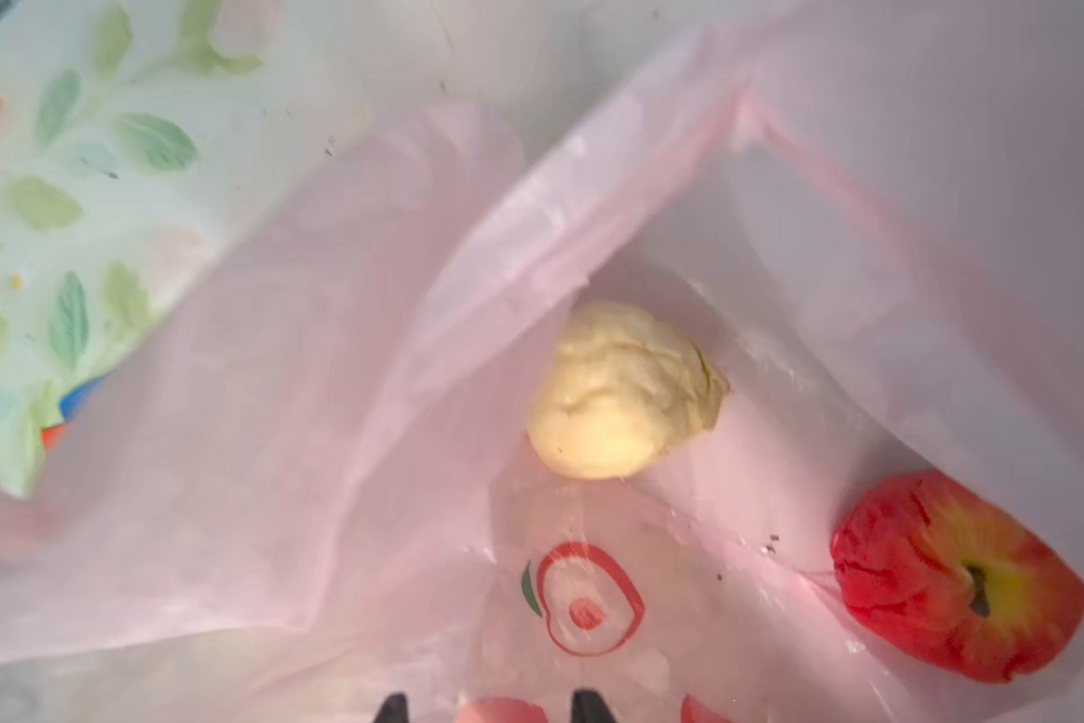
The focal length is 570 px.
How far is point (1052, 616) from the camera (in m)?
0.20
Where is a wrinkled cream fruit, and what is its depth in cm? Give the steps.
Position in the image: (632, 394)
Endpoints: (599, 478), (662, 321)
Size in the image = √((662 − 599)² + (478 − 321)²) = 169 px
Real size ≈ 6.1 cm
Depth = focal length × real size ÷ size in the image = 570 × 6.1 ÷ 169 = 20.6 cm
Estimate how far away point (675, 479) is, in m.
0.26
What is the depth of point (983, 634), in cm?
20.2
